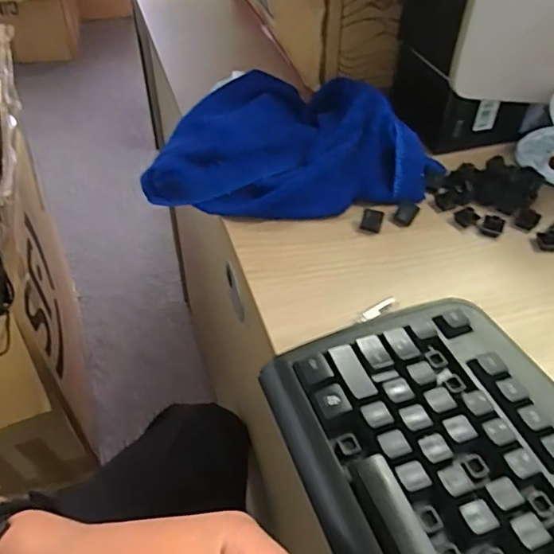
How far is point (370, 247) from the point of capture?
0.426 m

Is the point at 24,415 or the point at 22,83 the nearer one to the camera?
the point at 24,415

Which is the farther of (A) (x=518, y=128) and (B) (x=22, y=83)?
(B) (x=22, y=83)

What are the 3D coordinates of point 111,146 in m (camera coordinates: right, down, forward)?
(-0.575, -0.454, 1.840)

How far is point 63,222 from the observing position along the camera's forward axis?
158.2 centimetres

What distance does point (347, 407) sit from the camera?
0.981 ft

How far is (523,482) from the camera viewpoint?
271 mm

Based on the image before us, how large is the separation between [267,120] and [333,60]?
4.75 inches

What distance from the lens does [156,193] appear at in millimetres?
457

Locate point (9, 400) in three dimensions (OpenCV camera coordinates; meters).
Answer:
(-0.354, 0.164, 0.703)

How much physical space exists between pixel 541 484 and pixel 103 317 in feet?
3.982

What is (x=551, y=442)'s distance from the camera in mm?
284

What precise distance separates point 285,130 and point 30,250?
1.706ft

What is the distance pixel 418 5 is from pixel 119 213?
1239mm

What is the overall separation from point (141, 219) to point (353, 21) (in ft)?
3.730

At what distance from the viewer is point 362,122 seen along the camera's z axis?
439 millimetres

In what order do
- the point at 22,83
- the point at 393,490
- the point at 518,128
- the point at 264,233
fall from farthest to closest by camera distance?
the point at 22,83
the point at 518,128
the point at 264,233
the point at 393,490

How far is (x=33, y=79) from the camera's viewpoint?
223.4 cm

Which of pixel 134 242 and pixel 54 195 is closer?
pixel 134 242

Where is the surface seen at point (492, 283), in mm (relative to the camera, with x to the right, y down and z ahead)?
(163, 5, 401)

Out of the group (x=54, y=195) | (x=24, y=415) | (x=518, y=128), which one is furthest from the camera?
(x=54, y=195)

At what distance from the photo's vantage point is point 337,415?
0.297 meters

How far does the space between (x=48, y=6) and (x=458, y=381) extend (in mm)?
2645
